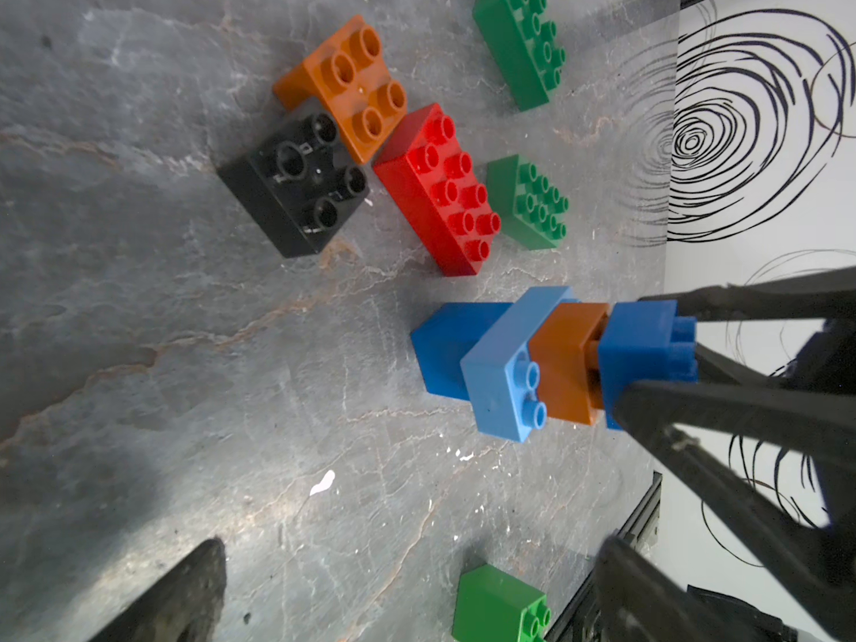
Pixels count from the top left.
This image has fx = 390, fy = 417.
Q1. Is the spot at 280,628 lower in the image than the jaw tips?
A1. Yes.

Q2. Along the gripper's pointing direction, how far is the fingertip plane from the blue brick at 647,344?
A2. Approximately 4.0 centimeters.

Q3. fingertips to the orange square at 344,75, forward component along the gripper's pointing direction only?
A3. Approximately 8.0 centimeters.

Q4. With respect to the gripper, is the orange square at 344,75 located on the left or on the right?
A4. Left.

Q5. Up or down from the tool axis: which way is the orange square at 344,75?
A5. Up.

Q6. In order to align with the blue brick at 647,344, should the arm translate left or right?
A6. Right.

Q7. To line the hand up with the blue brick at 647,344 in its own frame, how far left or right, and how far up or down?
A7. 7.2 centimeters to the right, 3.3 centimeters up.

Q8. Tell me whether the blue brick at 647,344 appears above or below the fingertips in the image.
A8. Above.

